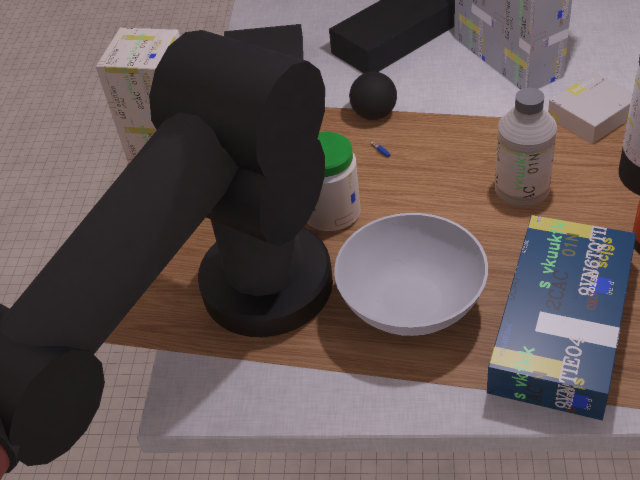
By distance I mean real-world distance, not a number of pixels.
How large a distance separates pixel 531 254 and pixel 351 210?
0.21 metres

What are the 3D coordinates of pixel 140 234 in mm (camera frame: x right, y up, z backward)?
(-155, 5, -777)

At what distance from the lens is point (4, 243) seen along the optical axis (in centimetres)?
215.8

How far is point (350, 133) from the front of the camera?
3.792 feet

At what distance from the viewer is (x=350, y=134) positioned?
1.15 m

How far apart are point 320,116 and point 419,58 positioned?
46.0 cm

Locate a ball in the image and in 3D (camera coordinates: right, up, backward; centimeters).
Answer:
(373, 95), at (6.7, 18.0, -112.4)

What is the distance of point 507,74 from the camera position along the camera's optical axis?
1195mm

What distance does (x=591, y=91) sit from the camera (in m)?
1.12

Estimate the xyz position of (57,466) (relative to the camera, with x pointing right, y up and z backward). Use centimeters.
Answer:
(-50.0, -43.1, -171.8)

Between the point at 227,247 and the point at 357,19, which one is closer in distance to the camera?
the point at 227,247

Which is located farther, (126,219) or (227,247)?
(227,247)

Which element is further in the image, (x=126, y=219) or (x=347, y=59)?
(x=347, y=59)

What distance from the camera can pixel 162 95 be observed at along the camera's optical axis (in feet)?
2.61

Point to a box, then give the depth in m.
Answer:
(389, 31), 1.231 m

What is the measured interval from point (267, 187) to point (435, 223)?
24.0cm

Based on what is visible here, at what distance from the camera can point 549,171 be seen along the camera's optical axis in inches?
39.77

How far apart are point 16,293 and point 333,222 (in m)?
1.25

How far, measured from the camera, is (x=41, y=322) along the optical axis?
0.77m
